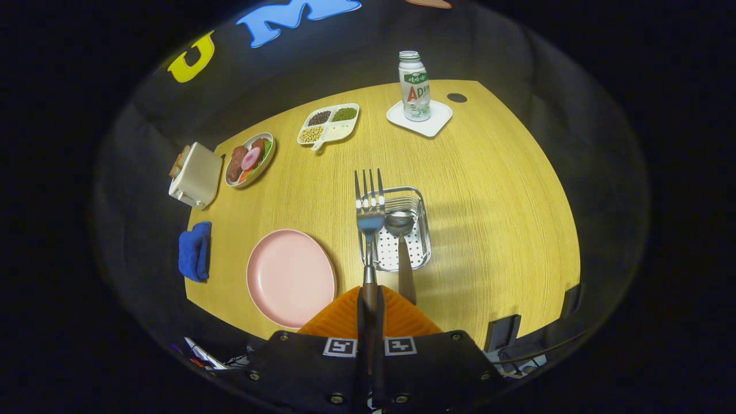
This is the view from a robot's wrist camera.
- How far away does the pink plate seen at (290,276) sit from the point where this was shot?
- 28.9 centimetres.
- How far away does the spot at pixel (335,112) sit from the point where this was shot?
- 43.8 centimetres.
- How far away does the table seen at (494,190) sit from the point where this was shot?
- 27.8 centimetres.
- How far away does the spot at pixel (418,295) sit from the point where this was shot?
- 23.7 centimetres.
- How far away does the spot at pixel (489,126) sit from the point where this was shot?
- 33.3 centimetres.
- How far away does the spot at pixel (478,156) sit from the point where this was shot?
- 31.0 centimetres.
